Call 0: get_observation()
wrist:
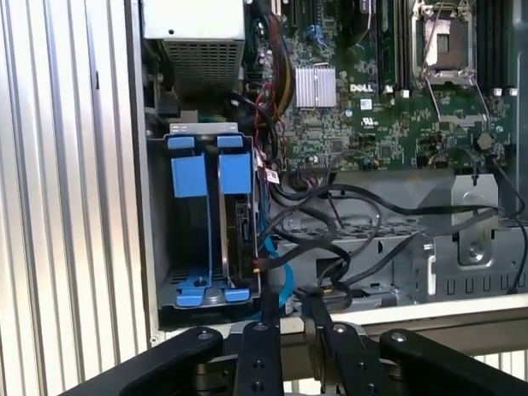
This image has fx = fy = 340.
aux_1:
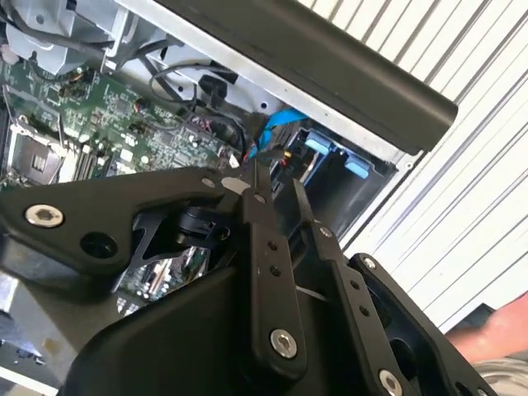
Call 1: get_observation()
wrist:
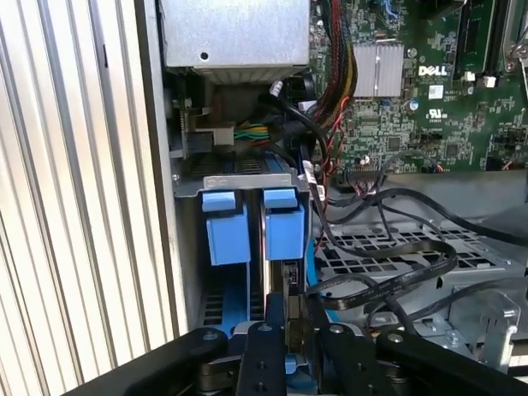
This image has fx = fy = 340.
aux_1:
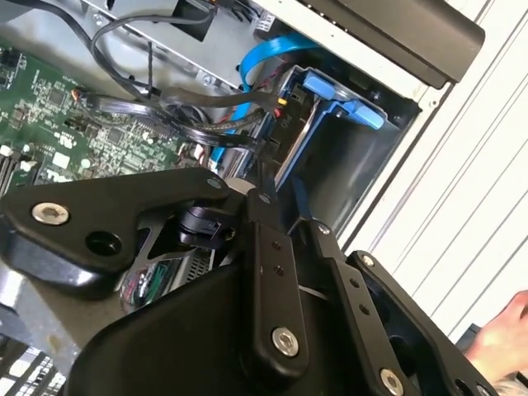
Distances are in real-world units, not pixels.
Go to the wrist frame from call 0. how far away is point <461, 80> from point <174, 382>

Approx. 42.6 centimetres.

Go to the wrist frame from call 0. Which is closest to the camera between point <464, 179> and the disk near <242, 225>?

The disk near <242, 225>.

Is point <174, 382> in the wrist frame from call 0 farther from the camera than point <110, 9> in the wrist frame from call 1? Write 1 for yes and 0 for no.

0

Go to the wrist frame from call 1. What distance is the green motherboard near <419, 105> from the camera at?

Approx. 30.6 centimetres.

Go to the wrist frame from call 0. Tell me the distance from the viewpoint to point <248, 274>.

Approx. 22.9 centimetres.

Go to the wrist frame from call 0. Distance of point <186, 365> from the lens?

Approx. 10.3 centimetres.

